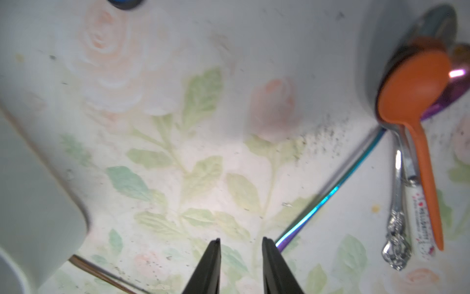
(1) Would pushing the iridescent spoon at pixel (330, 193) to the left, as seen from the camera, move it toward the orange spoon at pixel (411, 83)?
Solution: no
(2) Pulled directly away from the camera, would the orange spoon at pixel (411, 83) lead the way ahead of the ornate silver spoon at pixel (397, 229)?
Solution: no
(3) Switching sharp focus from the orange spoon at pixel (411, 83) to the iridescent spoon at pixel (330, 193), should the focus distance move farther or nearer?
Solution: farther
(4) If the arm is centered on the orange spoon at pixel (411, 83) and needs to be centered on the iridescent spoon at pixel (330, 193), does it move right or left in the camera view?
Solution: left
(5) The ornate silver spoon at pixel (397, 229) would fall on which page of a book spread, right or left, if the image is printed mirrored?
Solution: left
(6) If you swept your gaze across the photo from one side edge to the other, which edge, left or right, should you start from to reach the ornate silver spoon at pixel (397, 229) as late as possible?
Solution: left
